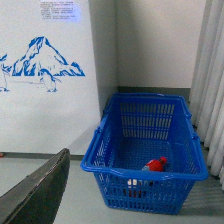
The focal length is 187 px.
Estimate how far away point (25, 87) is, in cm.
62.7
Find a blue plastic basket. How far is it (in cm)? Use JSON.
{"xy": [146, 117], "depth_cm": 91.5}
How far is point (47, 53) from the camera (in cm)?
56.7
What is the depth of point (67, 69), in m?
0.595
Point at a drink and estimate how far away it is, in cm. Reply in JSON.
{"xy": [154, 165], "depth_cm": 75.4}
